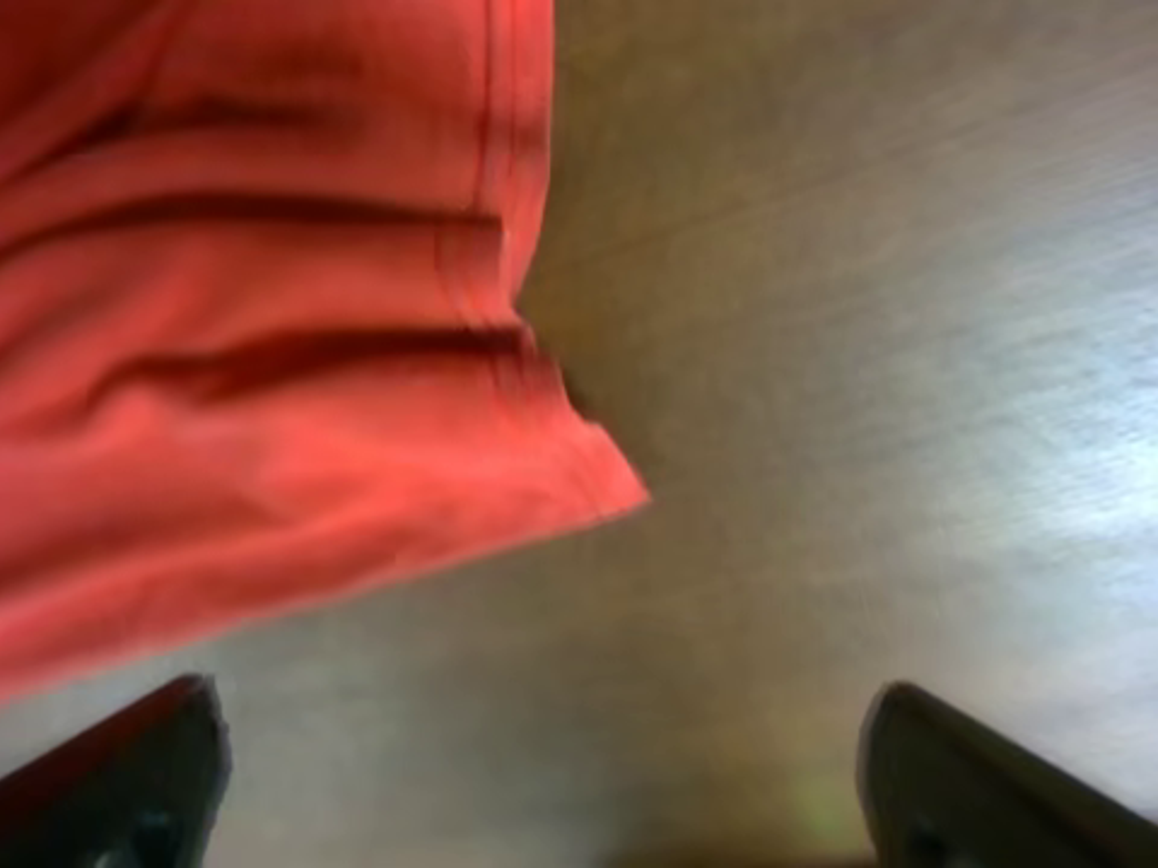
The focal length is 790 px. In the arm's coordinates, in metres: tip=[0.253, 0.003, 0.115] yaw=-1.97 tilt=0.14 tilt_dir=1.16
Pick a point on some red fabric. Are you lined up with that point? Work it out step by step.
Red fabric: pixel (172, 401)
Spot straight below the gripper: (611, 367)
Offset right in the image ≈ -0.112 m
Offset up in the image ≈ -0.007 m
Image right, in the arm's axes = (cos(yaw), sin(yaw)) = (cos(-1.97), sin(-1.97)) = (-0.389, -0.921)
Image up, in the arm's axes = (-sin(yaw), cos(yaw)) = (0.921, -0.389)
Move = offset right * image right + offset up * image up = -0.112 * (-0.389, -0.921) + (-0.007) * (0.921, -0.389) = (0.037, 0.106) m
Goal = tip + move = (0.253, 0.003) + (0.037, 0.106) = (0.290, 0.109) m
Length of the move = sqrt(0.037^2 + 0.106^2) = 0.112 m
Lined up (within 0.02 m)? 0.112 >= 0.02, so no
